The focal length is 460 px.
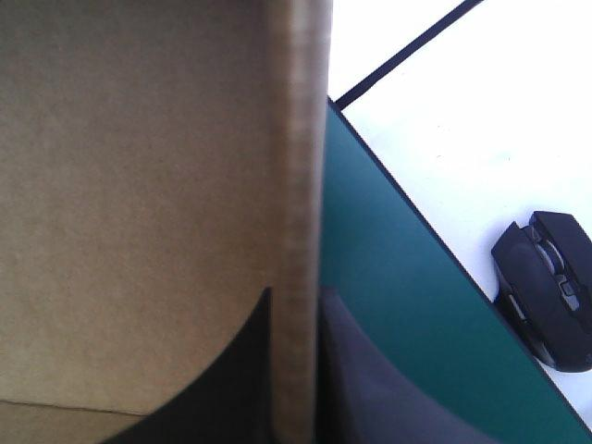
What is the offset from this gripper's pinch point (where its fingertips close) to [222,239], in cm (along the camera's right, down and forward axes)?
(-2.7, -1.8, 4.1)

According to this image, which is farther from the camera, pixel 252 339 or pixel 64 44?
pixel 64 44

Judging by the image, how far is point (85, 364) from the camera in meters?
0.182

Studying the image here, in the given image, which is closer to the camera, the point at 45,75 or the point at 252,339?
the point at 252,339

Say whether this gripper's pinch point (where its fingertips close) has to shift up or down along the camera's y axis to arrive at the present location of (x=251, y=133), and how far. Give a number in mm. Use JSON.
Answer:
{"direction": "up", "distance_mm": 54}

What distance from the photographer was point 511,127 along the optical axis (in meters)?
0.264

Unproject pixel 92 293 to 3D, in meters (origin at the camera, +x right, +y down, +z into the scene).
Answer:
(-0.076, 0.035, 0.173)

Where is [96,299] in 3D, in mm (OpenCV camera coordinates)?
(-74, 37, 173)

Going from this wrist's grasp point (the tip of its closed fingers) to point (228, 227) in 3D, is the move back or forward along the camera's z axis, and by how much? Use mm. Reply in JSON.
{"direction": "forward", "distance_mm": 40}

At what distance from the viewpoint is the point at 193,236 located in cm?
16.4

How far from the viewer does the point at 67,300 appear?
17.4cm

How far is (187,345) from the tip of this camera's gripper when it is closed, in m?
0.073

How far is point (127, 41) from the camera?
0.482ft

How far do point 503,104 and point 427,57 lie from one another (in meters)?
0.051

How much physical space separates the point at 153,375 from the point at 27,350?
5.1 cm

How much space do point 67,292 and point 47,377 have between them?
1.59 inches

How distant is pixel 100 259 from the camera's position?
6.61 inches

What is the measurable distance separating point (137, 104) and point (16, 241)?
0.231 feet

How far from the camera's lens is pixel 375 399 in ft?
0.233

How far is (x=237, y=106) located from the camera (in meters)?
0.150

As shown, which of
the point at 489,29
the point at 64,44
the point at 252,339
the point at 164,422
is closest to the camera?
the point at 164,422

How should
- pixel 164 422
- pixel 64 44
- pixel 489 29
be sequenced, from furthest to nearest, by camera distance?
pixel 489 29 → pixel 64 44 → pixel 164 422

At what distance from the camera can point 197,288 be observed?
0.169 metres

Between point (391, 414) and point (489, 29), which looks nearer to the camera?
point (391, 414)

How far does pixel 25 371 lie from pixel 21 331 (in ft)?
0.060

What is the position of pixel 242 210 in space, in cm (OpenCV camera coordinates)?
(-1.8, 0.3, 16.0)

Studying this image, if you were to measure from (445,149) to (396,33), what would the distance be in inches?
2.79
